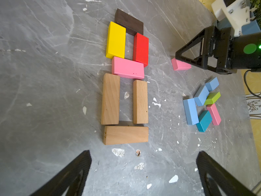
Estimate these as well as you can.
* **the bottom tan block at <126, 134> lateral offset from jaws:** 25 millimeters to the left
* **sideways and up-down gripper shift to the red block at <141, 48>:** 2 millimeters to the left, then 65 millimeters up
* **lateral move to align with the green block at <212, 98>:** 201 millimeters to the right
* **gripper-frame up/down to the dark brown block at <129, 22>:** 109 millimeters up
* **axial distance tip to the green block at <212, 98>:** 211 millimeters
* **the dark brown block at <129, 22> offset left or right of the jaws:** 24 millimeters to the left
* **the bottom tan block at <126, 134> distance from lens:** 173 millimeters
